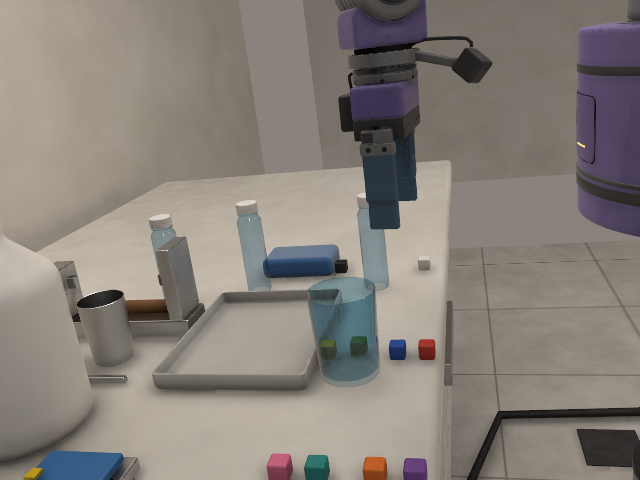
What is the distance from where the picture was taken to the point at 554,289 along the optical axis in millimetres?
3093

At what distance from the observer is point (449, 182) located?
178.1 centimetres

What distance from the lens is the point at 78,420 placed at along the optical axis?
770 mm

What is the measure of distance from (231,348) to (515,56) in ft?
15.585

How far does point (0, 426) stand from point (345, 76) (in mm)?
4966

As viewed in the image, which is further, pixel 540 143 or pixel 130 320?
pixel 540 143

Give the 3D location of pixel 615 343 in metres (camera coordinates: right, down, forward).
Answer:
(1.222, 0.428, 2.529)

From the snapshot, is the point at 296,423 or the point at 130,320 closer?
the point at 296,423

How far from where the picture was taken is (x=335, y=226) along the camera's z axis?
1.477 metres

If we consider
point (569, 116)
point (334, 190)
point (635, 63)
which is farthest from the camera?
point (569, 116)

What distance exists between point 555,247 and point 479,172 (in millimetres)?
1854

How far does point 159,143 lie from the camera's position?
245.1cm

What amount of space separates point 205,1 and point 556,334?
7.385 ft

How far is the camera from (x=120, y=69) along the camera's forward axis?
2.196 metres

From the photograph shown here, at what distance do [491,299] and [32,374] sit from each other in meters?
2.650

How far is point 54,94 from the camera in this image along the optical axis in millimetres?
1833

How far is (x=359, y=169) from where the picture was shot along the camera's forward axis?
81.87 inches

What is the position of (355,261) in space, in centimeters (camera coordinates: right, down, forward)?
(7.1, 4.3, 122.9)

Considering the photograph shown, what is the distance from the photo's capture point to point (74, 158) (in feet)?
6.271

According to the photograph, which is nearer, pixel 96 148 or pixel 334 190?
pixel 334 190

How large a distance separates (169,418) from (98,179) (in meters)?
1.438

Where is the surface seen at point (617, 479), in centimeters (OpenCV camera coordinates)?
(87.8, 70.6, 180.4)

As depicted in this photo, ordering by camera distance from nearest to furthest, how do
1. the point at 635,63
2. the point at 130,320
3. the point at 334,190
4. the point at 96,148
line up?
the point at 635,63
the point at 130,320
the point at 334,190
the point at 96,148
